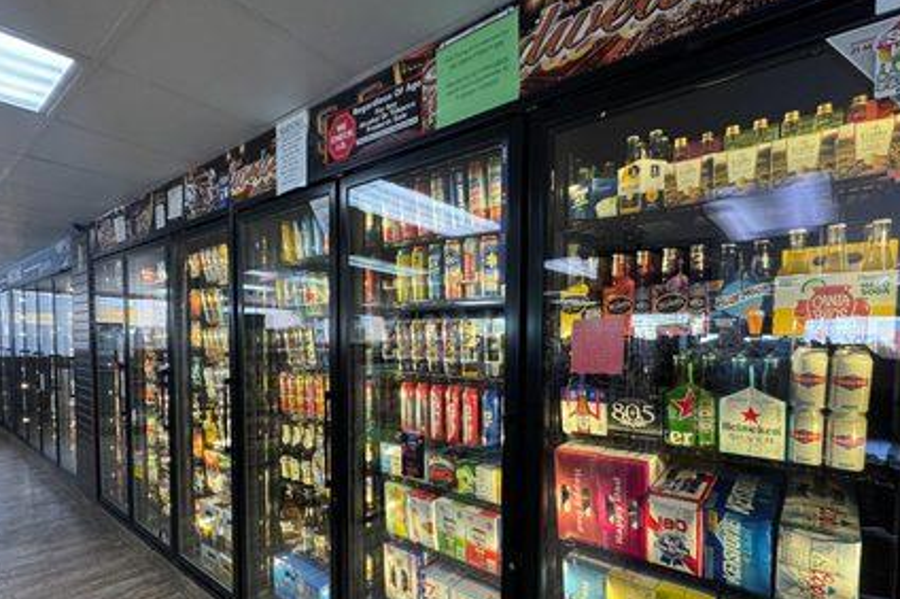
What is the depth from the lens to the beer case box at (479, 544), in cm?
180.2
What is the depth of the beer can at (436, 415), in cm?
193.0
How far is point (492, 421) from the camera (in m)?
1.779
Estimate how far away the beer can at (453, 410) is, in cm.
188.3
